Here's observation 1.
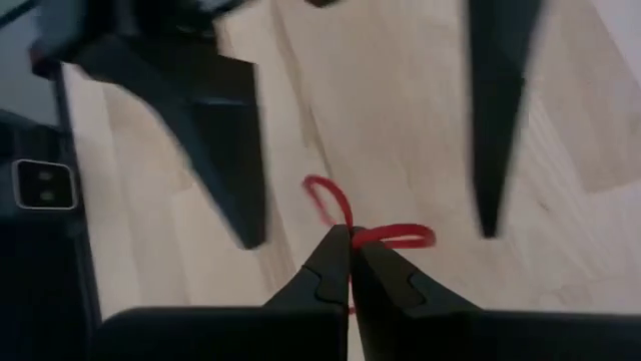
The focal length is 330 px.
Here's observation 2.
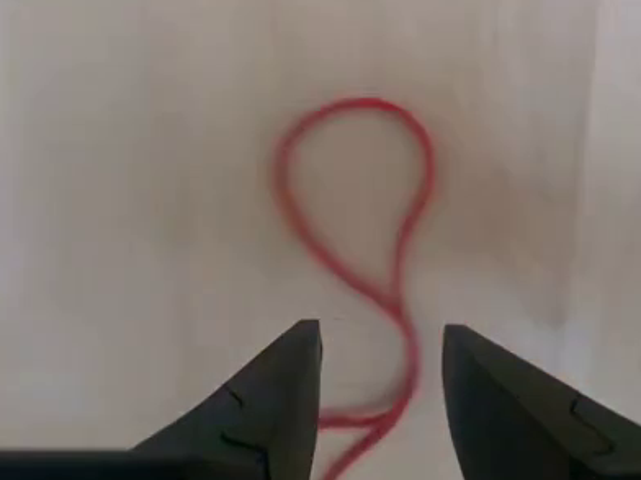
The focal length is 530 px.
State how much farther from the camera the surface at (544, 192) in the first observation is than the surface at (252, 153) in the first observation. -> 71 millimetres.
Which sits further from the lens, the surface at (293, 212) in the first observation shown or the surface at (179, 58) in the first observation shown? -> The surface at (293, 212) in the first observation shown.
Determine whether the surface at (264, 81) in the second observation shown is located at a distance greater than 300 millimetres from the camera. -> Nope.
